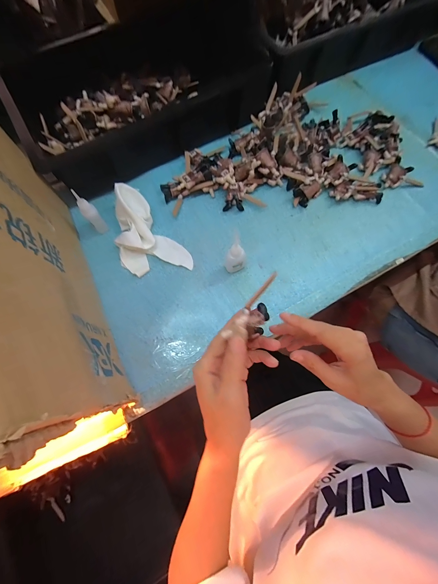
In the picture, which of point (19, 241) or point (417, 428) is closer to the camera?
point (19, 241)

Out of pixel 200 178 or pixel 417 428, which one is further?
pixel 200 178

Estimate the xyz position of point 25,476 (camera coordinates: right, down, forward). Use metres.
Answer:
(-0.241, 0.230, 0.291)

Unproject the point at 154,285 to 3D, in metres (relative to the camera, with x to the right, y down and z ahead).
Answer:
(-0.105, -0.010, 0.379)

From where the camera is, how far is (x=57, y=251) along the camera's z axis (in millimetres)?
283

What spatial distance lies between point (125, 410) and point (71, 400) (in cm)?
16.3

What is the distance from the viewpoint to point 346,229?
41.7 cm

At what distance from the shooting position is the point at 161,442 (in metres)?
0.58

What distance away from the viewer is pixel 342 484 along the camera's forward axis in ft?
0.87

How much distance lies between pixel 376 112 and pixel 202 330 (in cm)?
55.2

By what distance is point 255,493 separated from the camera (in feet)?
1.19

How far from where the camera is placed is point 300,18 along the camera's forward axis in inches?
18.51

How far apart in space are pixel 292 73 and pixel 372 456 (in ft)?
2.21

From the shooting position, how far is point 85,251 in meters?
0.40

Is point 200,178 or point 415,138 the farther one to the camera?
point 415,138

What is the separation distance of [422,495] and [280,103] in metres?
0.64

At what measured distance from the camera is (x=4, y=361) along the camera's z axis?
5.48 inches

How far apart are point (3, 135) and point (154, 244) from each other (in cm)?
22.1

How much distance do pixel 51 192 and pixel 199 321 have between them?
1.004 ft

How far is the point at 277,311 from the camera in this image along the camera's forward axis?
37.1 cm

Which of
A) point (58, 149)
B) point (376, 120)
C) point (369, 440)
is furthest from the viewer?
point (376, 120)

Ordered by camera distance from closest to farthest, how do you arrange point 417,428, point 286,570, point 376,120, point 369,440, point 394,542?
1. point 394,542
2. point 286,570
3. point 417,428
4. point 369,440
5. point 376,120

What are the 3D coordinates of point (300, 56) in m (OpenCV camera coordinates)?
(0.153, -0.443, 0.439)
